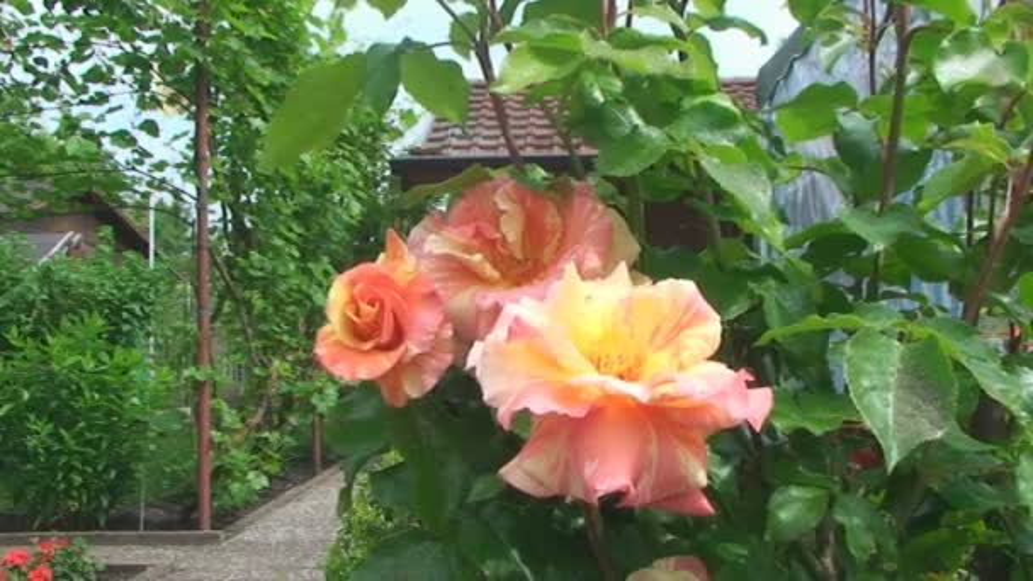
the peach rose flower at <615, 391> depth:
22.4in.
the green leaf at <836, 323> depth from viewpoint:
25.2in.
width across the peach rose flower at <615, 391>:
4.1in.
point-to-point distance the peach rose flower at <615, 391>–the green leaf at <836, 323>:
4.6in.
